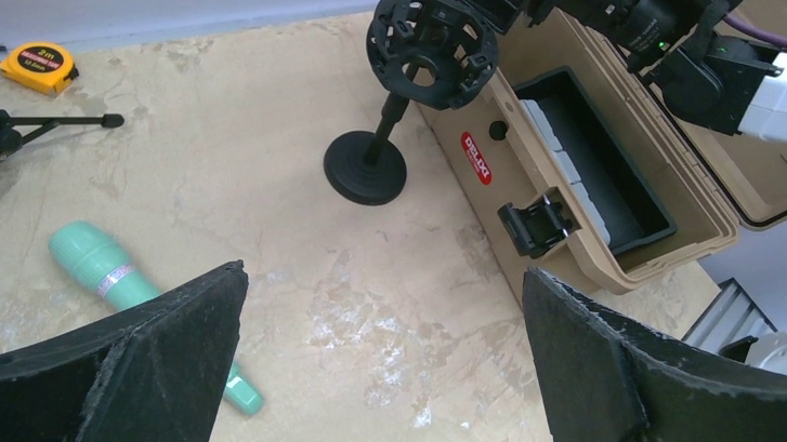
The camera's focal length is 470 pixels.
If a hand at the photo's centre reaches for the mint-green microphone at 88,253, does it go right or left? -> left
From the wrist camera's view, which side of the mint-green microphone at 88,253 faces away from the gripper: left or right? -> left
